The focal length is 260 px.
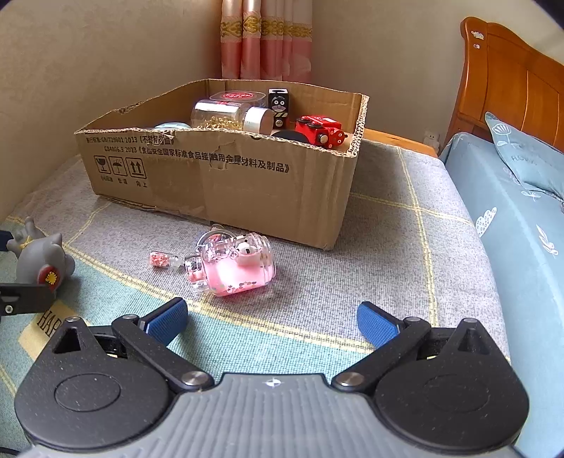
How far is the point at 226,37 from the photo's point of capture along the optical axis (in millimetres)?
533

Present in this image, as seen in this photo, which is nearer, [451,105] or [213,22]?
[213,22]

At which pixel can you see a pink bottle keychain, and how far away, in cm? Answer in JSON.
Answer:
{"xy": [233, 266], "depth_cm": 14.5}

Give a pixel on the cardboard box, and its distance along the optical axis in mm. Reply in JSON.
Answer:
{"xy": [246, 179], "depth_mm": 163}

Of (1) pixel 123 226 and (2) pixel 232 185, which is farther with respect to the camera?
(1) pixel 123 226

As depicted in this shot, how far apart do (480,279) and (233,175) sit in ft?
0.700

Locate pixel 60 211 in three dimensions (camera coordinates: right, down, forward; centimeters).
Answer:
(-23.3, -3.3, 21.8)

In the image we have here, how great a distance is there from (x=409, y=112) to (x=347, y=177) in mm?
1300

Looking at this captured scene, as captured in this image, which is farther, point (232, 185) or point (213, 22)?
point (213, 22)

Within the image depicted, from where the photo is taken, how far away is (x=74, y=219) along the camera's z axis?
8.28 inches

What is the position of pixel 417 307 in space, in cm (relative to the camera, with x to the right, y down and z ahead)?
(9.8, 4.4, 15.4)

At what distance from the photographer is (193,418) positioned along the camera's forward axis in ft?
0.139

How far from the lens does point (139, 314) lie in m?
0.147

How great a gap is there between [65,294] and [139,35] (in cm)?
50.2

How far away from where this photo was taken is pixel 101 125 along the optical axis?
0.212m

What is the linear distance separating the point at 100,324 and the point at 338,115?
1.198 feet

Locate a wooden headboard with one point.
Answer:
(510, 81)

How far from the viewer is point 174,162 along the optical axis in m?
0.172

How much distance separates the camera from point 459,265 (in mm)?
179

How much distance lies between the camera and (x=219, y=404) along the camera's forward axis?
4.8 cm
